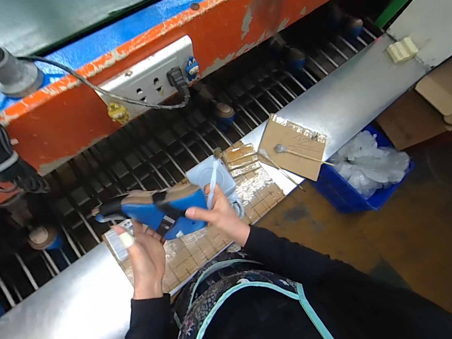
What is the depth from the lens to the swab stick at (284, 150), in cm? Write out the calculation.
Opposite edges: (276, 145), (333, 166)
Real size across the line of sight ≈ 19.7 cm
Size in the image = √((333 − 276)² + (166 − 145)²) = 61 px
Focal length ≈ 210 px
Depth = focal length × real size / size in the image = 210 × 19.7 / 61 = 67.8 cm
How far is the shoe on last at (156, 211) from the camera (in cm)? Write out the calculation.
Opposite edges: (95, 220), (206, 205)
Real size across the line of sight ≈ 21.4 cm
Size in the image = √((206 − 95)² + (220 − 205)²) = 112 px
Depth = focal length × real size / size in the image = 210 × 21.4 / 112 = 40.1 cm
